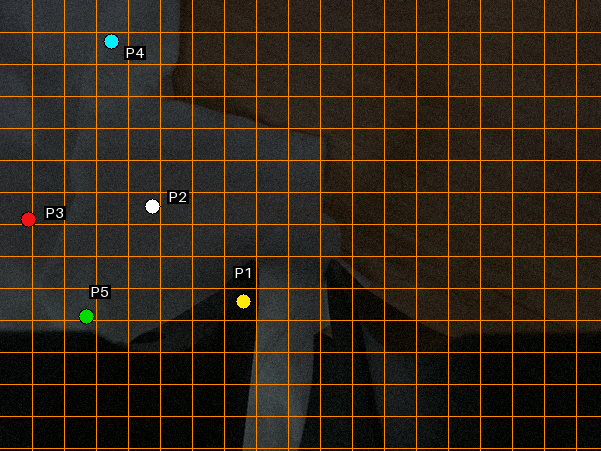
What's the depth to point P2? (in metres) 0.140 metres
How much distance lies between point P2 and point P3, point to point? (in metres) 0.061 metres
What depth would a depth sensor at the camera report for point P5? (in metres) 0.134 metres
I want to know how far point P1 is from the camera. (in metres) 0.107 metres
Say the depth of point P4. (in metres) 0.144 metres
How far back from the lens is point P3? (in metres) 0.154 metres
